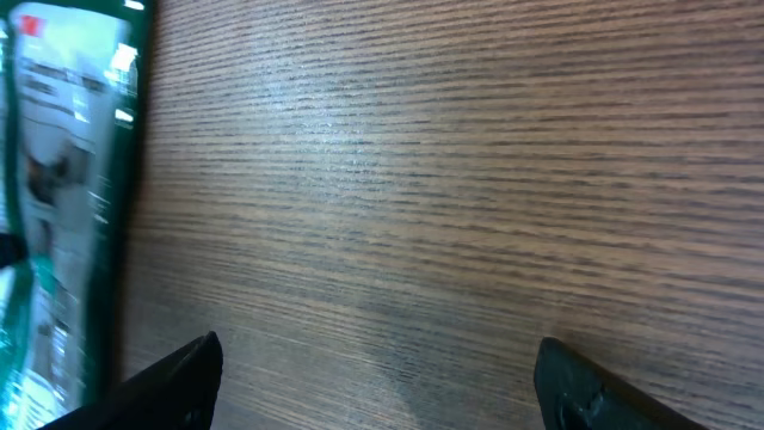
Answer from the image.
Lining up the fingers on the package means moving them 5 inches left and 3 inches up.
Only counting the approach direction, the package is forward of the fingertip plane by 4 inches.
